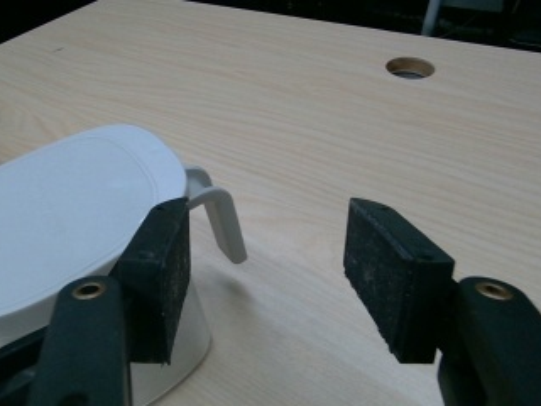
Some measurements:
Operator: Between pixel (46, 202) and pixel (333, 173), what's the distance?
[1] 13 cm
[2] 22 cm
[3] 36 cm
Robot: 2
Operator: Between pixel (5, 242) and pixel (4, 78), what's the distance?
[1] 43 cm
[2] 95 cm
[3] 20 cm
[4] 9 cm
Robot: 1
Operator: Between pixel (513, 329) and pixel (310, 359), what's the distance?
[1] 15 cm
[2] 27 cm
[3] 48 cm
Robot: 1
